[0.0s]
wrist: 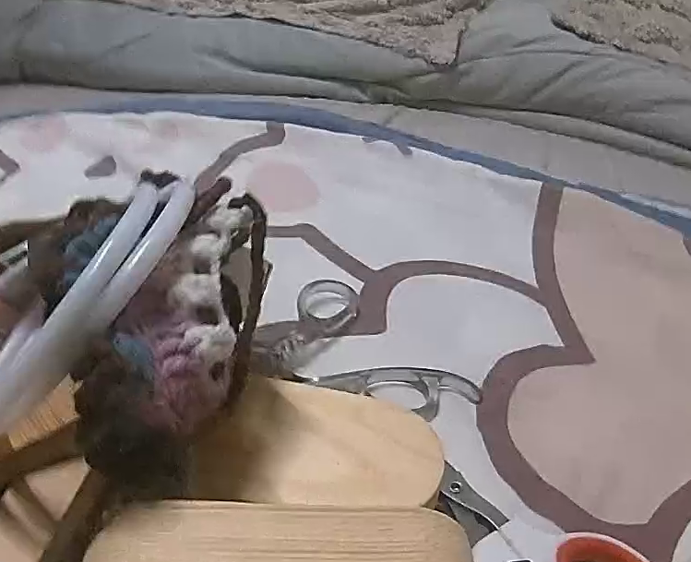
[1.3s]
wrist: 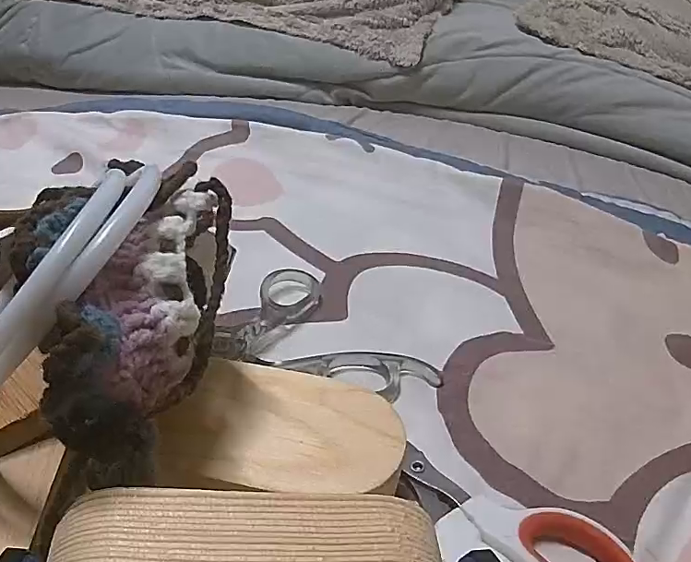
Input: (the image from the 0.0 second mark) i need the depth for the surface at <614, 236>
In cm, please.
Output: 27.8
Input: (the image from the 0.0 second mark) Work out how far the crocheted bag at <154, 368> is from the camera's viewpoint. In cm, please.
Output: 10.2
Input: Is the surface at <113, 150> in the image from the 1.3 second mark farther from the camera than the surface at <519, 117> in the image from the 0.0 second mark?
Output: No.
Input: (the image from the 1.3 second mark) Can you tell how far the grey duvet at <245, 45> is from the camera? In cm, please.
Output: 62.7
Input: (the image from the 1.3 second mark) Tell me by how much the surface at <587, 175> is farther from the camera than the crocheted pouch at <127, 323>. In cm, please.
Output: 37.8
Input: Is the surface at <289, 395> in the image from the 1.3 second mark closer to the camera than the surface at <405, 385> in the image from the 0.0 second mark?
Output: Yes.
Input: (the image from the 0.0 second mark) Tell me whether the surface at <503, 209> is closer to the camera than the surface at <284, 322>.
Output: No.
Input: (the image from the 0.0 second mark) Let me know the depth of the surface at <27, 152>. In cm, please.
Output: 37.7
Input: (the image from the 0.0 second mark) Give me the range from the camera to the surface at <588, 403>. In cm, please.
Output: 18.7
